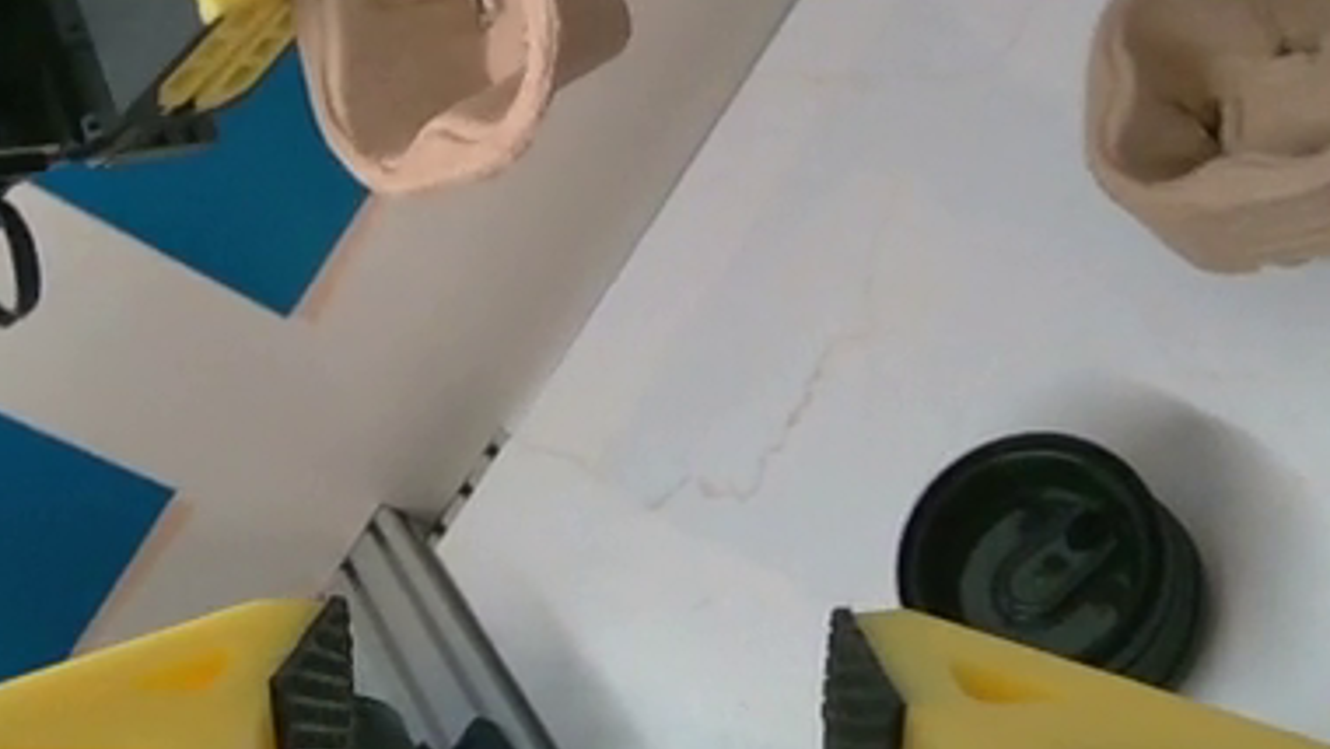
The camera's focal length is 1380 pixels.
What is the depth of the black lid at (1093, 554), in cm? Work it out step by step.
True size ≈ 9.2 cm
Edges: (921, 500), (1205, 590)
Size in the image = √((1205 − 921)² + (590 − 500)²) = 298 px
Distance = focal length × true size / size in the image = 1380 × 9.2 / 298 = 42.6 cm
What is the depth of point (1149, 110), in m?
0.468
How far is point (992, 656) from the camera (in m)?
0.082
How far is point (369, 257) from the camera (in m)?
0.843
